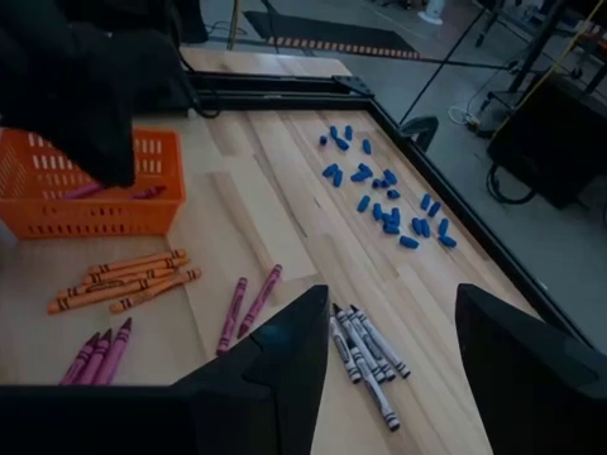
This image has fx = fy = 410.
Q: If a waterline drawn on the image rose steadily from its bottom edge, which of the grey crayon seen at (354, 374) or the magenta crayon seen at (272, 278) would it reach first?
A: The grey crayon
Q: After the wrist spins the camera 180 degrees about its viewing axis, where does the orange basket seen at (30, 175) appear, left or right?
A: Right
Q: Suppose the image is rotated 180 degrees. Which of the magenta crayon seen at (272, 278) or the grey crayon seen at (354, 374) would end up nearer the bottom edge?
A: The magenta crayon
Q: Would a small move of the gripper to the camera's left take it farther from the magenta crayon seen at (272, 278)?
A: No
